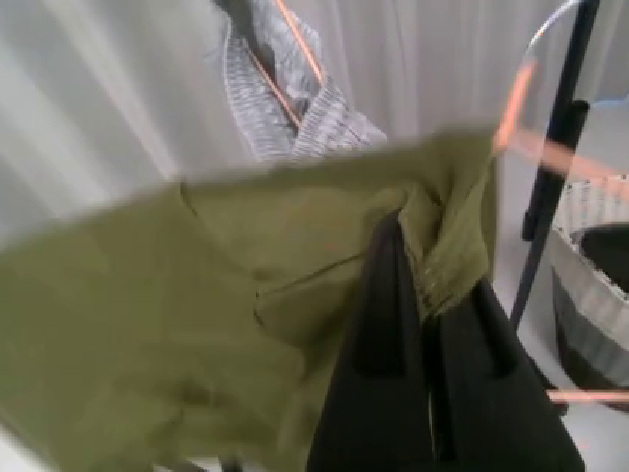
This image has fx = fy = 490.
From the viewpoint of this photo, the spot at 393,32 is 1116 mm away.
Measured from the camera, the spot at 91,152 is 1123 mm away.
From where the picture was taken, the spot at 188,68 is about 1073 mm away.
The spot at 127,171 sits 1185 mm from the camera.
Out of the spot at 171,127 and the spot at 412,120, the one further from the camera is the spot at 412,120.
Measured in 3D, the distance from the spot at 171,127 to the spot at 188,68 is 133 mm.
